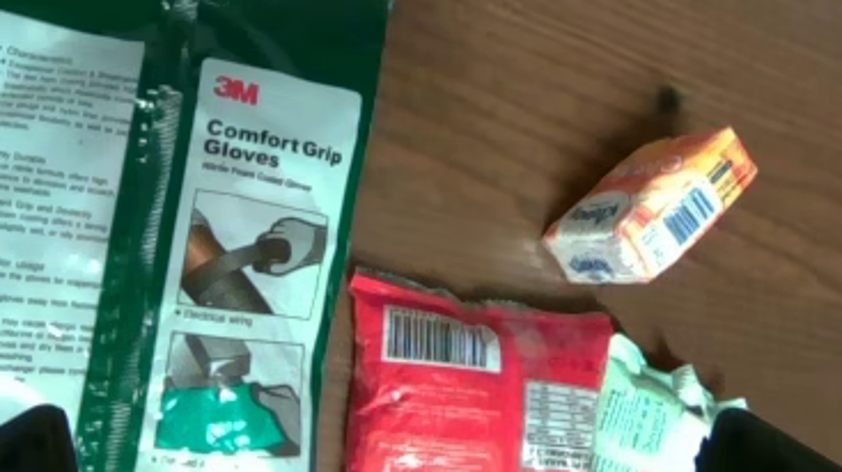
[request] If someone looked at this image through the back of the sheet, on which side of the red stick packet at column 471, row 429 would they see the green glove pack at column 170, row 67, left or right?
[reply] right
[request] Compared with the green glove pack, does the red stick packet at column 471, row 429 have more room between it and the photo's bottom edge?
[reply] no
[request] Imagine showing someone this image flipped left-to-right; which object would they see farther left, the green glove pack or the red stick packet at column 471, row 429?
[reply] the red stick packet
